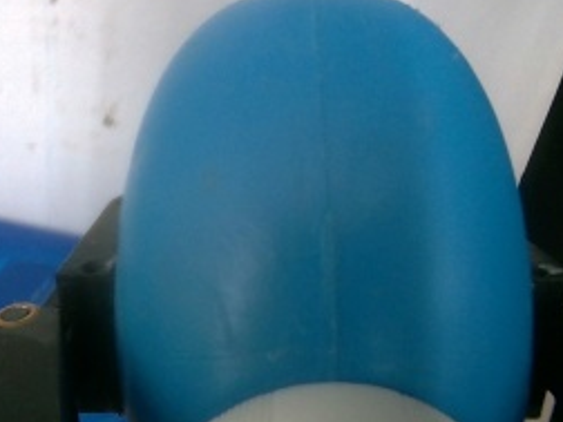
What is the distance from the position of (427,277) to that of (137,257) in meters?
0.041

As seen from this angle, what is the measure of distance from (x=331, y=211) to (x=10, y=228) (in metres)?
0.316

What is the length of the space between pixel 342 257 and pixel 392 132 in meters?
0.019

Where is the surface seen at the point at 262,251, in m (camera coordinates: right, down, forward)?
(-0.003, 0.005, 0.065)

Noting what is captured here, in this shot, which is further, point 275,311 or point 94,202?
point 94,202

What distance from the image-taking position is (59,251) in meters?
0.306

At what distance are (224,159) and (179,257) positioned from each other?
15 millimetres

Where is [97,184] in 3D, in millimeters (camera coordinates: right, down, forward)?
(-123, -18, 316)

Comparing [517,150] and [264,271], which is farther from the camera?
[517,150]

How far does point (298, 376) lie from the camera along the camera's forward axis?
0.204 feet

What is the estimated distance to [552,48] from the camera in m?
0.279

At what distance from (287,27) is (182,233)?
3.7 cm

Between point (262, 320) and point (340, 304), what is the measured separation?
1.0cm

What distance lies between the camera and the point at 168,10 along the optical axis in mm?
272

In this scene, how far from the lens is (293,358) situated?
0.205ft

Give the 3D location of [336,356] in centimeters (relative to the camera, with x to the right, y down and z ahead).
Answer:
(0.7, 1.9, 6.3)

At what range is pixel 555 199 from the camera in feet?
1.326

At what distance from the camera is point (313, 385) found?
6.2cm

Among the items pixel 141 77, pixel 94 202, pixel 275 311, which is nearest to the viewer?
pixel 275 311

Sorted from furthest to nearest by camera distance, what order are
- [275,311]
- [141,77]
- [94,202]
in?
1. [94,202]
2. [141,77]
3. [275,311]

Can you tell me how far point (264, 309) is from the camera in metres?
0.064

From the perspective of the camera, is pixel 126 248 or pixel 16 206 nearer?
pixel 126 248

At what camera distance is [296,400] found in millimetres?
59
